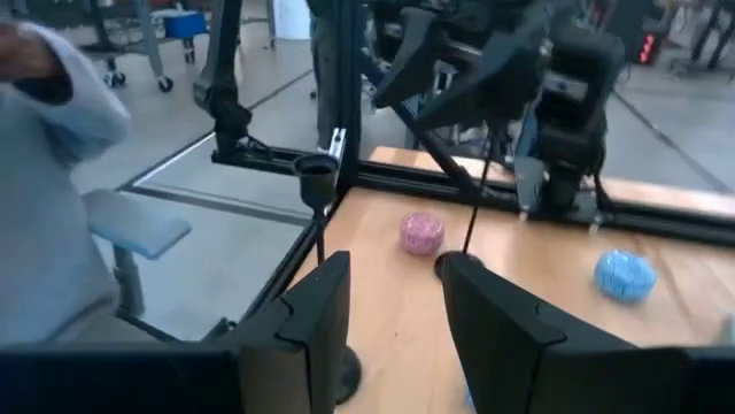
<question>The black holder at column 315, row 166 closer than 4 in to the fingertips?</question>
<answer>nope</answer>
